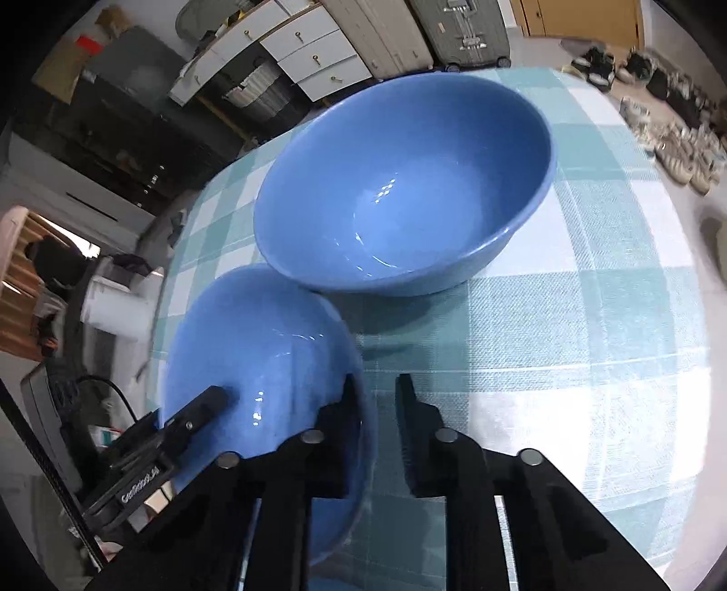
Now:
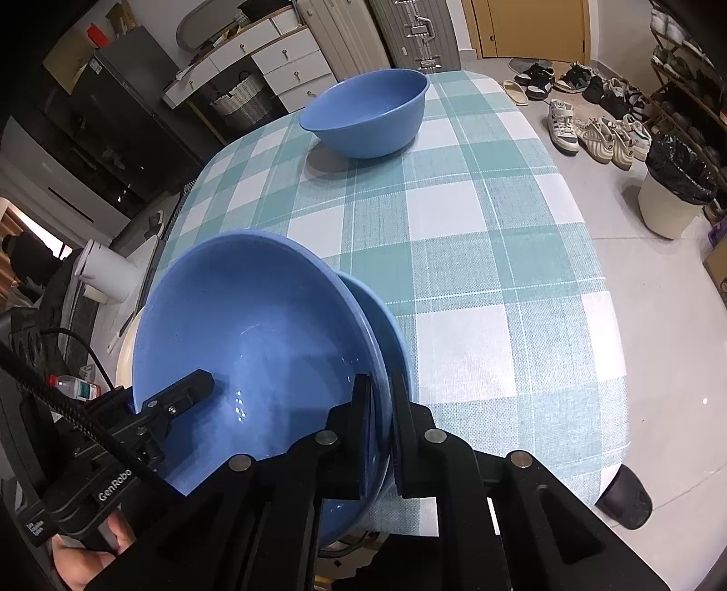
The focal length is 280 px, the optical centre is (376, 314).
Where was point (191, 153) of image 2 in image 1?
[209, 149]
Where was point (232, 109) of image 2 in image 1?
[247, 101]
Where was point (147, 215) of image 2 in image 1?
[170, 214]
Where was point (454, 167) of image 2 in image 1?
[574, 339]
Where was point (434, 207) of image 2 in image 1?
[524, 443]
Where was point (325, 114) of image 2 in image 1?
[327, 177]
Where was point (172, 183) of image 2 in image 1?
[194, 181]
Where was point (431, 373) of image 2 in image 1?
out of view
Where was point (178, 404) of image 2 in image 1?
moved
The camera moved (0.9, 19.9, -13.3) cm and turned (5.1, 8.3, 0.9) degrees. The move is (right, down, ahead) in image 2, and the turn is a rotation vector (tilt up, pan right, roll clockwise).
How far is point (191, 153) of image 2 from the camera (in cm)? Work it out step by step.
In image 1: (209, 149)
Lens distortion: too large to triangulate
Depth ≈ 136.6 cm
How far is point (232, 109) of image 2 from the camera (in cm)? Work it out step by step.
In image 1: (247, 101)
Lens distortion: too large to triangulate
Depth ≈ 114.3 cm
